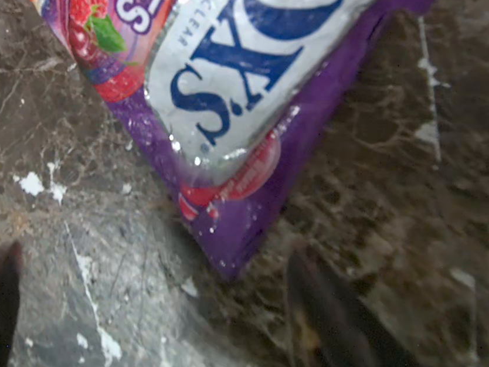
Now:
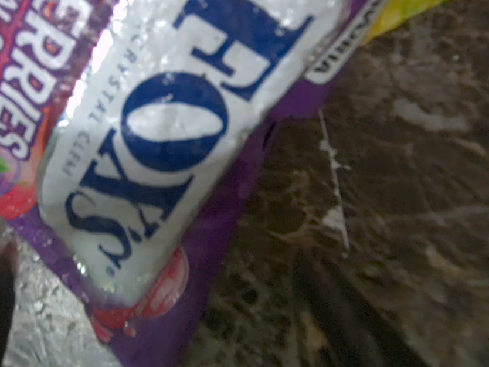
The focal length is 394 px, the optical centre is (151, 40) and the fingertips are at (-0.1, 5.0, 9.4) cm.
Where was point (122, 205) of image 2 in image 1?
[229, 76]
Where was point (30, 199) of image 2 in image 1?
[136, 82]
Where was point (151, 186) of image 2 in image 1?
[262, 53]
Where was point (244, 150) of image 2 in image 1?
[352, 35]
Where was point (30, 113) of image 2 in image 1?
out of view
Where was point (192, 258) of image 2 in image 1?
[284, 142]
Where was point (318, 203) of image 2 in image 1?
[411, 116]
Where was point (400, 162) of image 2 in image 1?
out of view
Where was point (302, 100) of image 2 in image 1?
out of view
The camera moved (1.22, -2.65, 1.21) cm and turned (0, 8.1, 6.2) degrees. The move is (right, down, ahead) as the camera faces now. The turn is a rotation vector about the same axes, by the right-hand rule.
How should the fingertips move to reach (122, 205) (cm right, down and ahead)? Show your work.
Match in image 1: (229, 76)
Lens distortion: small
With the camera's turn undone = (229, 76) rotated by (0, -8.1, -6.2) degrees = (176, 70)
Disparity in y = 70 - 205 = -135 px
Pixels from centre = 70 - 40 = 30 px
Depth = (focal length × move down - pixels from centre × move ahead) / disparity = (394 × (-2.65) - 30 × 1.21) / (-135) = (-1044.1 - 36.3) / (-135) = -1080.4 / (-135) = 8.0 cm
Right of the camera ≈ -0.6 cm
Down from the camera ≈ 3.1 cm
Offset = (right, down, depth) - fingertips = (-0.6, 3.1, 8.0) - (-0.1, 5.0, 9.4) = (-0.5, -1.9, -1.4) cm
Would closing now pinch that exact spot? no
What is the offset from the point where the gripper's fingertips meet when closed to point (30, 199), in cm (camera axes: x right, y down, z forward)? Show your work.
Match in image 1: (136, 82)
Lens distortion: small
With the camera's turn undone = (136, 82) rotated by (0, -8.1, -6.2) degrees = (84, 87)
Disparity in y = 87 - 199 = -112 px
Pixels from centre = 87 - 40 = 47 px
Depth = (focal length × move down - pixels from centre × move ahead) / disparity = (394 × (-2.65) - 47 × 1.21) / (-112) = (-1044.1 - 56.87) / (-112) = -1100.97 / (-112) = 9.8 cm
Right of the camera ≈ -3.0 cm
Down from the camera ≈ 3.7 cm
Offset = (right, down, depth) - fingertips = (-3.0, 3.7, 9.8) - (-0.1, 5.0, 9.4) = (-2.9, -1.3, 0.4) cm
Would closing now pinch that exact spot? maybe
